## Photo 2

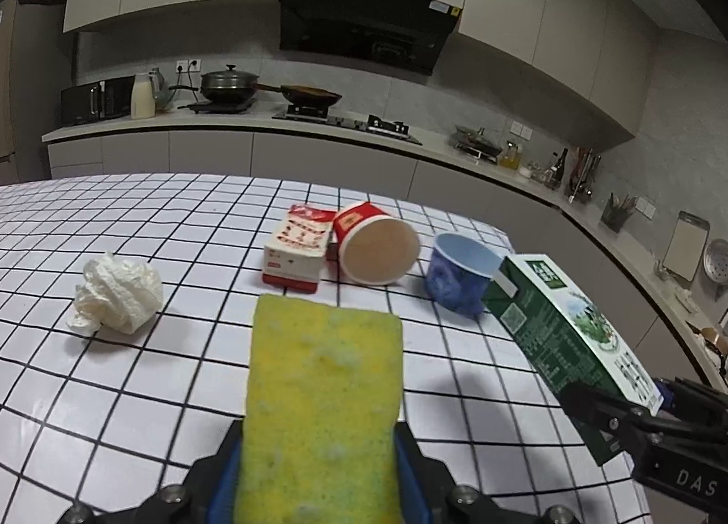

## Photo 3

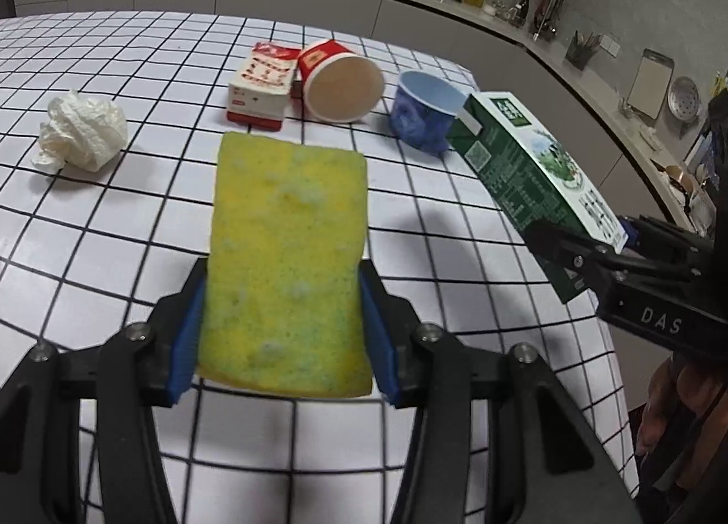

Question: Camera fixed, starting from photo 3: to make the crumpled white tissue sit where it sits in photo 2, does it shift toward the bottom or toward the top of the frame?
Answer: Toward the bottom

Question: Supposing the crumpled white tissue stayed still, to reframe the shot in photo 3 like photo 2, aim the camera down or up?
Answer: Up

